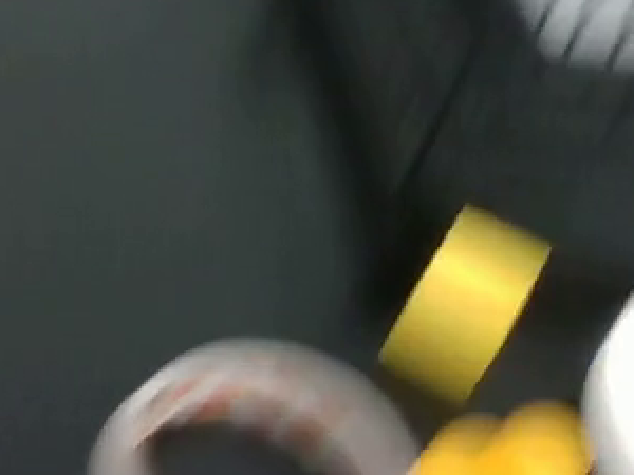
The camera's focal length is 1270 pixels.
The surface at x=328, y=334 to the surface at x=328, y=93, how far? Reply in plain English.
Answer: Between the surface at x=328, y=334 and the surface at x=328, y=93, the distance is 15.4cm.
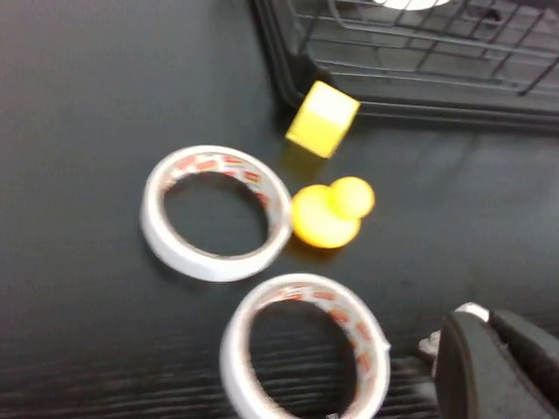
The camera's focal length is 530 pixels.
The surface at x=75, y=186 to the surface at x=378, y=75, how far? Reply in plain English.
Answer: Between the surface at x=75, y=186 and the surface at x=378, y=75, the distance is 27.1cm.
